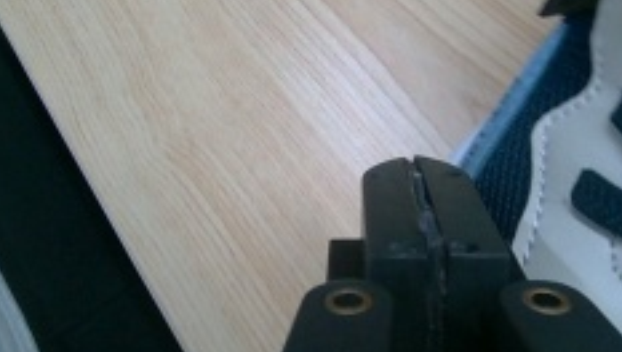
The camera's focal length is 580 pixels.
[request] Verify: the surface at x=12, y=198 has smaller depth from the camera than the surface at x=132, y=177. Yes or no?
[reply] No
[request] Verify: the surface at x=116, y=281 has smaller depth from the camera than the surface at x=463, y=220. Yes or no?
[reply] No
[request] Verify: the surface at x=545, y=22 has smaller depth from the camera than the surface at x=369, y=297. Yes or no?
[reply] No
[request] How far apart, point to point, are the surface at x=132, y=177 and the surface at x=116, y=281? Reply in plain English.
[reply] The segment joining the surface at x=132, y=177 and the surface at x=116, y=281 has a length of 0.082 meters.
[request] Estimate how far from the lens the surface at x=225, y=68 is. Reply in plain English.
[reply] The surface at x=225, y=68 sits 0.182 meters from the camera.
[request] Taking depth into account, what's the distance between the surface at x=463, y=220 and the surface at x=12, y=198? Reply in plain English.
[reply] The direct distance between the surface at x=463, y=220 and the surface at x=12, y=198 works out to 0.230 meters.
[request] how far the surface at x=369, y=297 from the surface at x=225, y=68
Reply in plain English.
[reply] The surface at x=369, y=297 and the surface at x=225, y=68 sit about 0.124 meters from each other.
